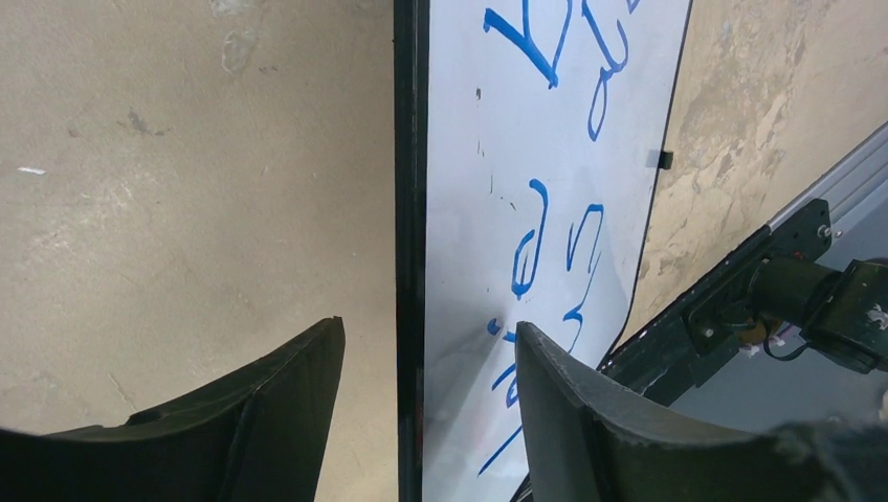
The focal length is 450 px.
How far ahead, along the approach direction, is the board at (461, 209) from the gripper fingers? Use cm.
around 0.7 centimeters
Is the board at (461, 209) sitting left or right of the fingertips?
right
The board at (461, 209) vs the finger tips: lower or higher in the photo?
higher
